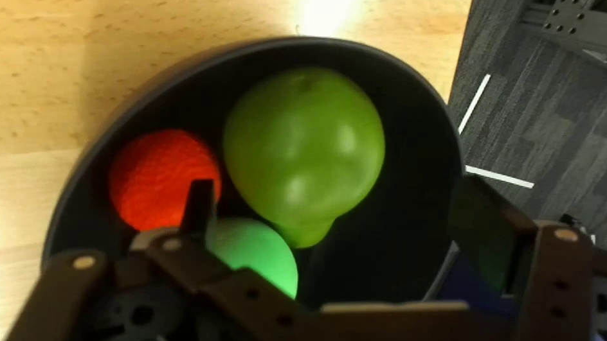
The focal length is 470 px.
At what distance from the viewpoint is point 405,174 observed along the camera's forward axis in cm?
22.7

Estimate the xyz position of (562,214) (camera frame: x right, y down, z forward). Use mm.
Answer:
(872, 150, 1672)

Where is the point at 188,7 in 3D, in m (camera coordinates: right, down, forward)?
(-0.045, -0.064, 0.185)

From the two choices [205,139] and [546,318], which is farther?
[205,139]

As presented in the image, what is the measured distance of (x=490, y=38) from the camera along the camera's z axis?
4.195 feet

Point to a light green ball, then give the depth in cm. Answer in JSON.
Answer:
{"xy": [263, 258], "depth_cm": 20.4}

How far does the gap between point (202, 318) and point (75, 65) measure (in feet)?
0.42

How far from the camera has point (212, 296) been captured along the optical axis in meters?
0.09

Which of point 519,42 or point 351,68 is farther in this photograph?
point 519,42

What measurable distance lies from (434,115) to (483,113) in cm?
126.2

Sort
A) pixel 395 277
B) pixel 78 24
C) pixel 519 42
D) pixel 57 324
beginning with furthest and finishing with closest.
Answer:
1. pixel 519 42
2. pixel 395 277
3. pixel 78 24
4. pixel 57 324

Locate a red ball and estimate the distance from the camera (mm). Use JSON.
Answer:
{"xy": [157, 173], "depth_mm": 178}

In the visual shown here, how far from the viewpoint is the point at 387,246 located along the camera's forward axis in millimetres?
239

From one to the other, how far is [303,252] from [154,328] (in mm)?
153

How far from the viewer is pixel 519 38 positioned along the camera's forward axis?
1.31 m

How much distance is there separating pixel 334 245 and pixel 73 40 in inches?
6.18

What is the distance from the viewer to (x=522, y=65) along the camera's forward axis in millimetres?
1352

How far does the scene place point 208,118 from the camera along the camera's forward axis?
0.652 feet

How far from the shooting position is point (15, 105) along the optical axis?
17.3cm
